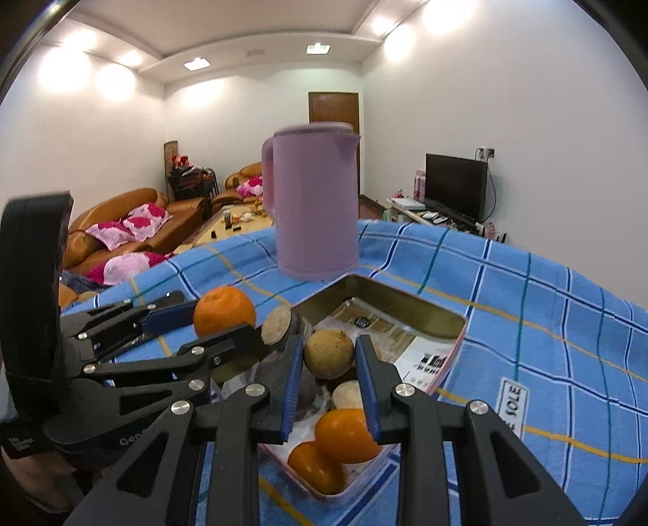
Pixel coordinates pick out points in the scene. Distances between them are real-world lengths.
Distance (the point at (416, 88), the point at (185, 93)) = 382 cm.
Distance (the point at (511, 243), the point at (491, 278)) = 144 cm.
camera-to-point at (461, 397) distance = 18 cm.
